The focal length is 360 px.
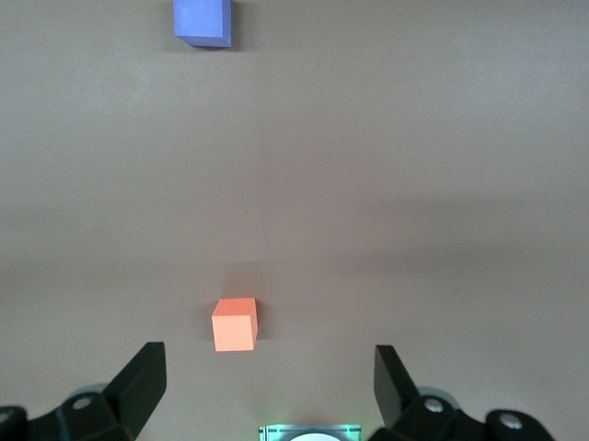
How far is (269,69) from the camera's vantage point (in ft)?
1.663

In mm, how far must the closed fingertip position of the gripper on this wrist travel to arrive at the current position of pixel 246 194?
412

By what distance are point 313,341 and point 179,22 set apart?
1.729 ft

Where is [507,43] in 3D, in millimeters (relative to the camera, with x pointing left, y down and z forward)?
(-298, -253, 499)

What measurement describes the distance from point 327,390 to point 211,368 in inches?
8.54

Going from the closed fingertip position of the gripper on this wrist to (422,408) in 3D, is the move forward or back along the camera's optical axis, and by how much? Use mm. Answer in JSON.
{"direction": "back", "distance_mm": 61}

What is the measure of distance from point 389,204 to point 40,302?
0.613 metres

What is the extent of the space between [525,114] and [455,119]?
0.347ft

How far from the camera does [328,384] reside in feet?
2.147

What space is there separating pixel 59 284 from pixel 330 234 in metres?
0.465

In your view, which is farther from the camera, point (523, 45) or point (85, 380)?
point (85, 380)

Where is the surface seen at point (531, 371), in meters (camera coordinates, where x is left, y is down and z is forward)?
(-0.430, 0.275, 0.646)

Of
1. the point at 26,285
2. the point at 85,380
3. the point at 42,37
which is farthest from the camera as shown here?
the point at 85,380

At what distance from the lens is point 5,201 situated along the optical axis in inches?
21.97

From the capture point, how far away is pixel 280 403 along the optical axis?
666mm

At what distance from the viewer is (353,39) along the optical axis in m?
0.497

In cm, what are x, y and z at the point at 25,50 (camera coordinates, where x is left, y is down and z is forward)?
(38.4, -24.3, 49.9)

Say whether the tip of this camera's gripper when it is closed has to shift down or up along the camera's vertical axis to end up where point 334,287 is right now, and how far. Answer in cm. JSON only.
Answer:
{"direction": "down", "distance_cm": 5.0}

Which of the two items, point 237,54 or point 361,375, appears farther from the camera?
point 361,375

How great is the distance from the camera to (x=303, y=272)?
59.3 cm

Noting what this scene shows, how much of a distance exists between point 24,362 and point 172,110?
0.533m

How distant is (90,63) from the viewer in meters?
0.504

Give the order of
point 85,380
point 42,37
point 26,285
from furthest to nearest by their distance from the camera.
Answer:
point 85,380, point 26,285, point 42,37

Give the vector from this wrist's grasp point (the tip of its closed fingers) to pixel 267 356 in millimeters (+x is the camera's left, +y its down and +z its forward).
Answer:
(42, 183, 473)

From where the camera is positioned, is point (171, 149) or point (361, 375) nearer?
point (171, 149)

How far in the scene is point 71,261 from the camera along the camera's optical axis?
1.923ft

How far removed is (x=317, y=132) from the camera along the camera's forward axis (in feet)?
1.743
